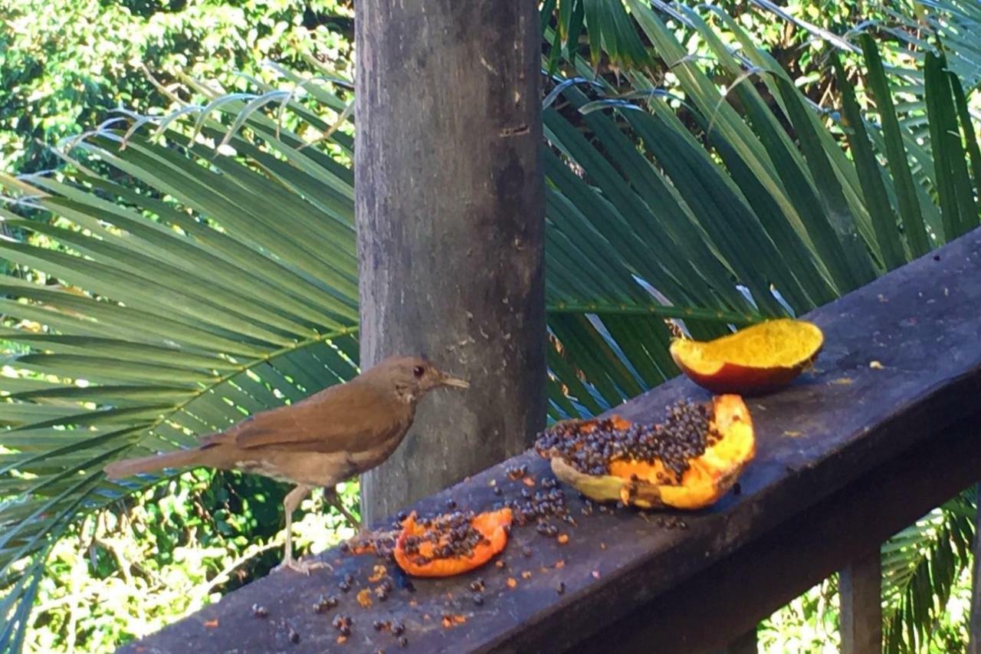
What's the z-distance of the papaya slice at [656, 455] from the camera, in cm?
103.1
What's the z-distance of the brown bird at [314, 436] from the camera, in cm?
123.6
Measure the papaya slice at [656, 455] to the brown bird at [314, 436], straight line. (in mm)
291
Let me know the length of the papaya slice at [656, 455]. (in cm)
11.0
